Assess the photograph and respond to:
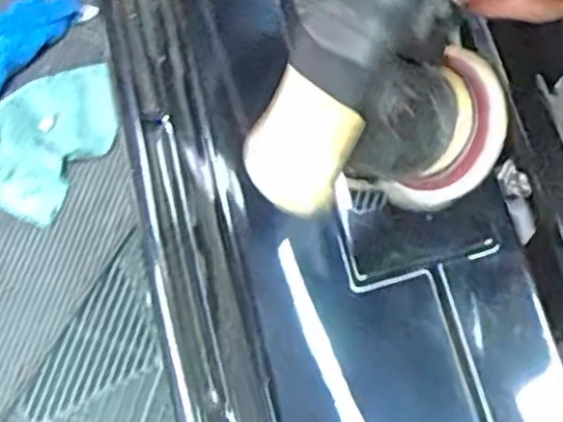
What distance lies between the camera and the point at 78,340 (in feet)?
3.449

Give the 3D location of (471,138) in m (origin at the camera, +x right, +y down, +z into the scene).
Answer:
(0.119, -0.046, 0.471)

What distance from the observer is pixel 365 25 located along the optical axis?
0.394 meters

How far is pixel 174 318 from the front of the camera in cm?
60.0

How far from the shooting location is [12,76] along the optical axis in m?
1.111

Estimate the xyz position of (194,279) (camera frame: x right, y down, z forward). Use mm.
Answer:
(-70, 54, 614)

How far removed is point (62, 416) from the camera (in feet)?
3.369

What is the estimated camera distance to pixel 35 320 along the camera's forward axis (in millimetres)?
1057

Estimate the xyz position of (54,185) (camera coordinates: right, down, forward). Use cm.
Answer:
(-32.6, -3.7, 108.8)

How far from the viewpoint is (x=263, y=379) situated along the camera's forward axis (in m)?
0.652

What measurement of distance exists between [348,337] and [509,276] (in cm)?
25.4

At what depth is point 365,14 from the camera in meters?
0.394

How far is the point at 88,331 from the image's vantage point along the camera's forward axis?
41.53 inches

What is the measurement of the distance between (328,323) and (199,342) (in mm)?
240

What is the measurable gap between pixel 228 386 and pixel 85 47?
69.7 centimetres

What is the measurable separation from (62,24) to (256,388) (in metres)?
0.732
